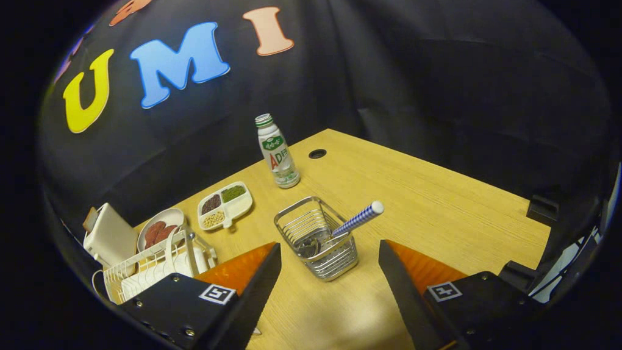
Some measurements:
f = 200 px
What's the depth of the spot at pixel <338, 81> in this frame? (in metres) That's 0.824 metres.
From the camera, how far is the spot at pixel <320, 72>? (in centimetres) 77.9 centimetres or so.
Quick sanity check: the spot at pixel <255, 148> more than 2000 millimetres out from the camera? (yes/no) No.
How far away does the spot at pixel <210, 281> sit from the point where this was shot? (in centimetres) Maybe 8.5 centimetres.
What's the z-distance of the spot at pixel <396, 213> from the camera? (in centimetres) Its depth is about 33.3 centimetres.
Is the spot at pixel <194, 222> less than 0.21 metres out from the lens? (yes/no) No.
